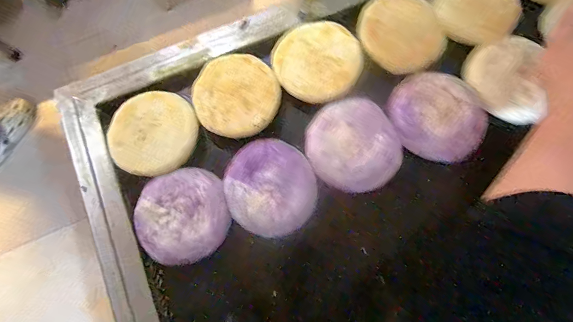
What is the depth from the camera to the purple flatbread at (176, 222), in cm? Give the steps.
Opposite edges: (182, 168), (182, 265)
Real size across the line of sight ≈ 10.8 cm
Apparent size = 265 − 168 = 97 px
Focal length ≈ 330 px
Distance from the camera = focal length × real size ÷ apparent size = 330 × 10.8 ÷ 97 = 36.7 cm
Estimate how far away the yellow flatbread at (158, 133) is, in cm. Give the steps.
Opposite edges: (106, 134), (198, 134)
Real size across the line of sight ≈ 10.8 cm
Apparent size = 198 − 106 = 92 px
Distance from the camera = focal length × real size ÷ apparent size = 330 × 10.8 ÷ 92 = 38.7 cm
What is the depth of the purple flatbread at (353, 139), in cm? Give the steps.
Opposite edges: (304, 146), (402, 146)
Real size across the line of sight ≈ 11.2 cm
Apparent size = 402 − 304 = 98 px
Distance from the camera = focal length × real size ÷ apparent size = 330 × 11.2 ÷ 98 = 37.7 cm
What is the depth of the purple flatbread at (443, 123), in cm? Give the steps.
Opposite edges: (387, 114), (487, 114)
Real size across the line of sight ≈ 11.6 cm
Apparent size = 487 − 387 = 100 px
Distance from the camera = focal length × real size ÷ apparent size = 330 × 11.6 ÷ 100 = 38.3 cm
